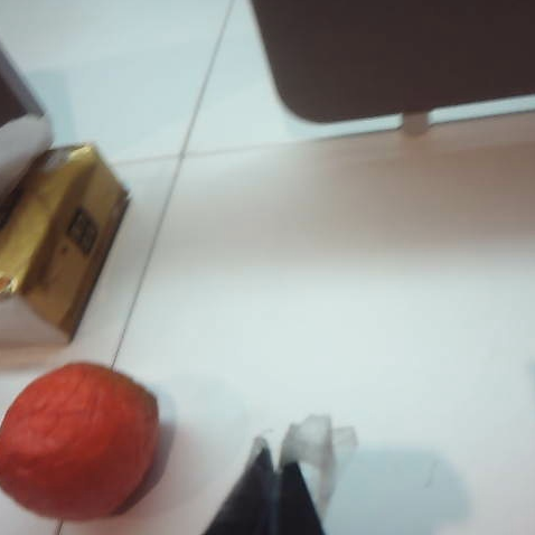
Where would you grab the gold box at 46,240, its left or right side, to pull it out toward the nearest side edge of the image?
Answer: left
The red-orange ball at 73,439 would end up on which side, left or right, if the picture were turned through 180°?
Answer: right
